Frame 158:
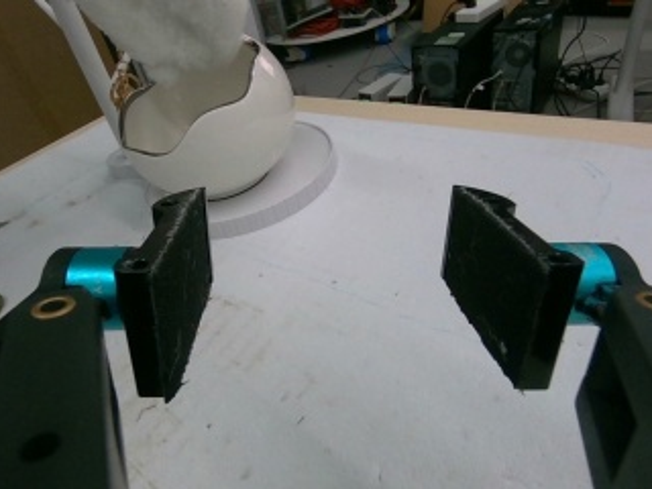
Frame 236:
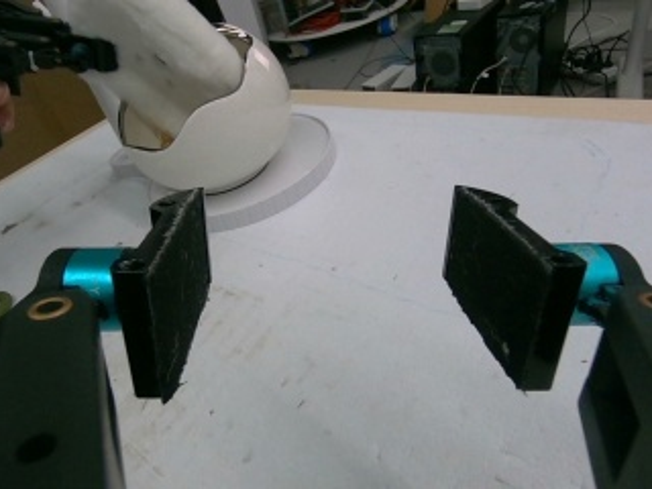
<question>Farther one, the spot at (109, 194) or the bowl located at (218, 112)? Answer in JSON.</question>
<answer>{"value": "spot at (109, 194)"}</answer>
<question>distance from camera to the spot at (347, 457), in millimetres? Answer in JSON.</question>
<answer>{"value_mm": 180}</answer>
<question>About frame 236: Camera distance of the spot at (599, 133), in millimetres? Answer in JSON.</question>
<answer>{"value_mm": 309}</answer>
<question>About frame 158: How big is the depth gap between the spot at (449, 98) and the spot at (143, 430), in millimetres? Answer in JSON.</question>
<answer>{"value_mm": 1279}</answer>
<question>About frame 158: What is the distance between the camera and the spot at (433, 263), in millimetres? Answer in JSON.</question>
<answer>{"value_mm": 262}</answer>
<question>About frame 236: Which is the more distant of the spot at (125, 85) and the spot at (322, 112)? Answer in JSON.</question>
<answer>{"value": "spot at (322, 112)"}</answer>
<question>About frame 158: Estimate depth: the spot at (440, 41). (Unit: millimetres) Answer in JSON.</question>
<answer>{"value_mm": 1430}</answer>
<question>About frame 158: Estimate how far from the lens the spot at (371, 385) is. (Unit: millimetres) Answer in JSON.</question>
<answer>{"value_mm": 207}</answer>
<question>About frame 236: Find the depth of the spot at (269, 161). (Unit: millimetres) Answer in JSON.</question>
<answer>{"value_mm": 363}</answer>
